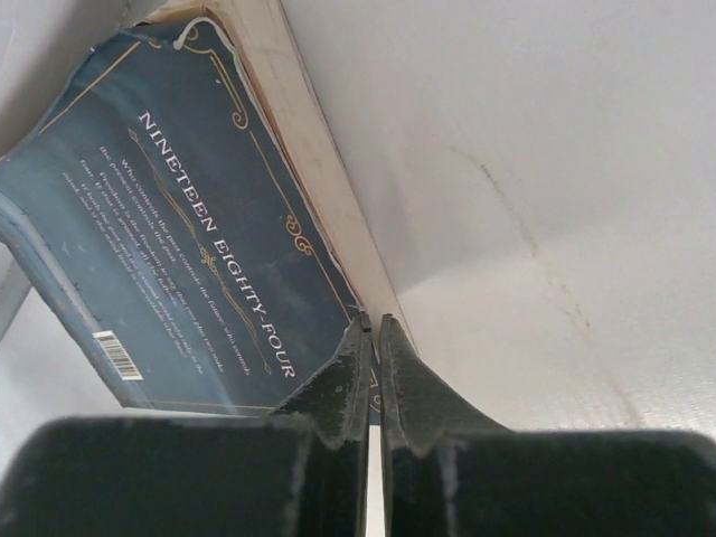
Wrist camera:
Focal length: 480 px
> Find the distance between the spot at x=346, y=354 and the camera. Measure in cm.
10.8 cm
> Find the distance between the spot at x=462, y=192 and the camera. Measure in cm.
12.9 cm
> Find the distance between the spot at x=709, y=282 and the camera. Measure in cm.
10.4 cm
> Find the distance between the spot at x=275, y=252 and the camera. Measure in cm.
16.0 cm
